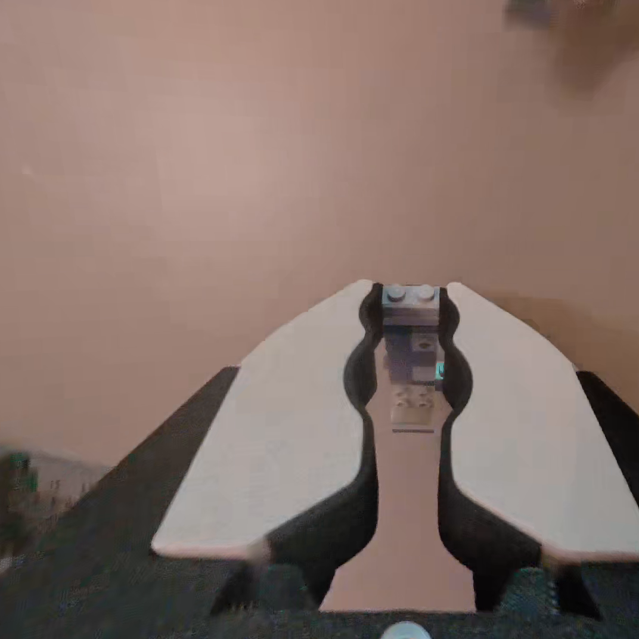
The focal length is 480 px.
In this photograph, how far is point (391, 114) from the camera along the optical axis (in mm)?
199

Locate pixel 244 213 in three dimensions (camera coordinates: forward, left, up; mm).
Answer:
(223, 29, 47)

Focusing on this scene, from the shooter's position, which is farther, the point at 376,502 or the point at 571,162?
the point at 571,162

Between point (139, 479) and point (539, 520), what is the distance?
0.058 meters

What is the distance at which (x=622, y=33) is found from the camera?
17.0cm

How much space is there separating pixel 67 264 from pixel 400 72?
172 mm

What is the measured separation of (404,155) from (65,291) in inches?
6.58

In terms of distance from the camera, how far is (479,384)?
0.282ft

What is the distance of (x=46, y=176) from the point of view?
0.797 ft

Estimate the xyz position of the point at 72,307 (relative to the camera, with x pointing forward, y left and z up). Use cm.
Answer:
(25.0, 10.8, 0.5)

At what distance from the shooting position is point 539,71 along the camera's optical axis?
0.592 ft

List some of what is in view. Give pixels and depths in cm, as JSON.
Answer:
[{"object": "small grey lego assembly", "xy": [411, 308], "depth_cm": 13.0}]

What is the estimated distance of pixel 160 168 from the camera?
229 millimetres

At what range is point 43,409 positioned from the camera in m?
0.262

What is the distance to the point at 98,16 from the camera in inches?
8.83

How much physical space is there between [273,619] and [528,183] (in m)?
0.187
